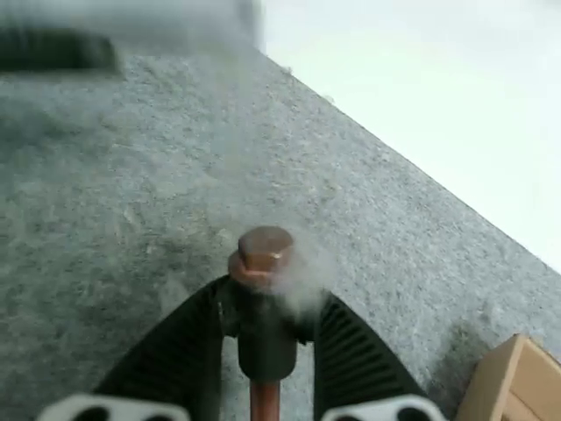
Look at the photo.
What's the distance to the point at (546, 131) from the camera position? -> 0.381 meters
From where this photo was taken, how far away is the black sleeve near (265, 346)? -> 0.117 meters
The copper bolt near (264, 253) — depth? -> 0.111 meters
How far away does the point at (217, 210) sit from the point where this was shot? -> 0.275 meters
Which is at less depth: the point at (469, 266) or the point at (307, 329)? -> The point at (307, 329)
For this image, is the point at (131, 73) less than 0.23 meters away from the camera? Answer yes or no. -> No
